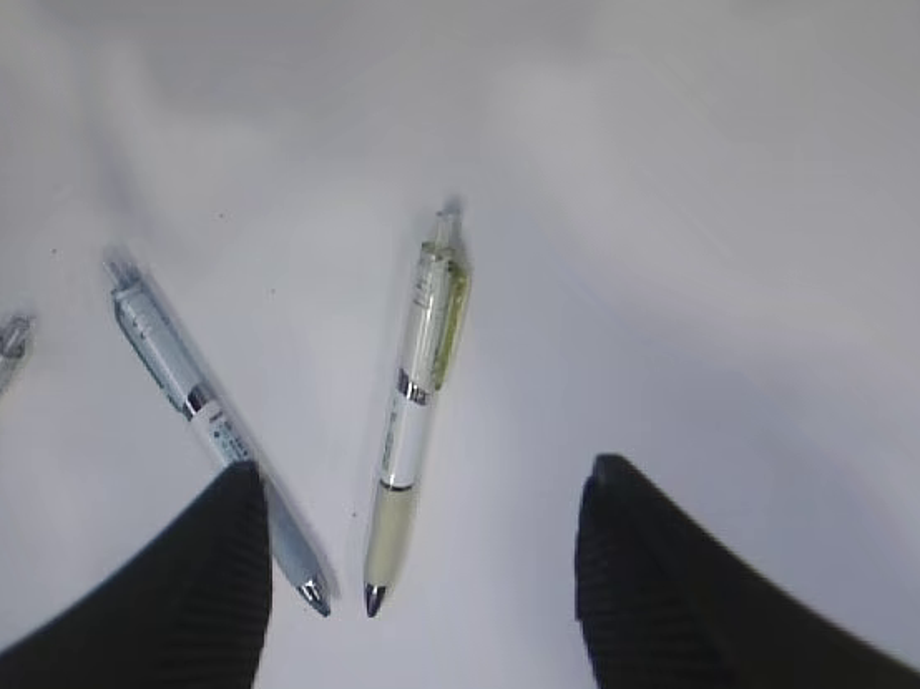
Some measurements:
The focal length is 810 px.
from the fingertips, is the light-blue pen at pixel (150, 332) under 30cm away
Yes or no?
yes
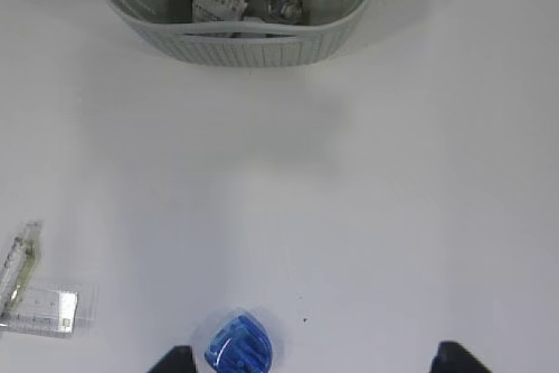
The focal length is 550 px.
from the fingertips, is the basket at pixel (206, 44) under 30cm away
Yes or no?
yes
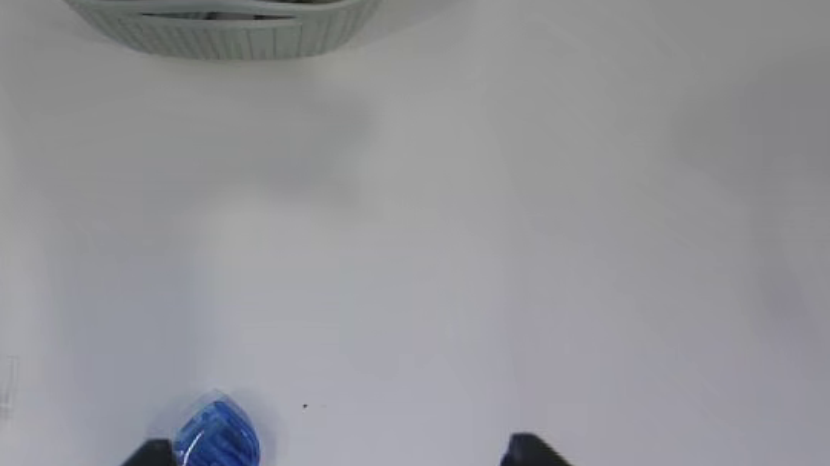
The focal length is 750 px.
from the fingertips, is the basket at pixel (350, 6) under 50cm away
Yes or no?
yes
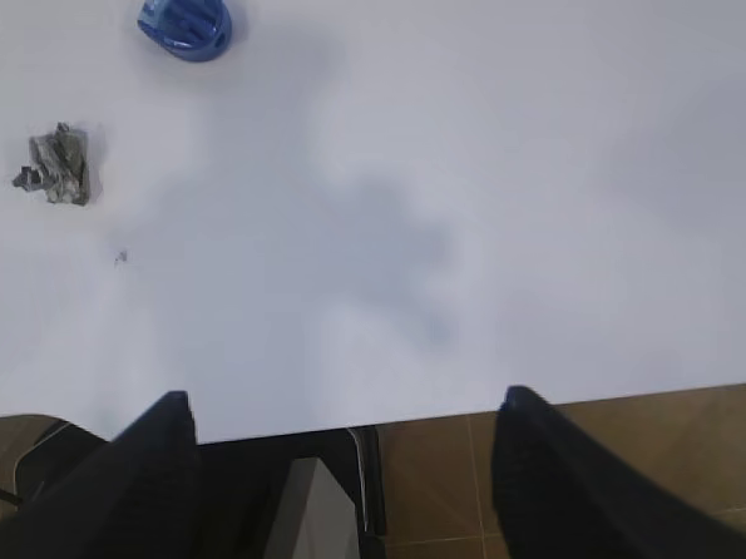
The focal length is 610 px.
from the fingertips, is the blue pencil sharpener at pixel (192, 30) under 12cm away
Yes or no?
no
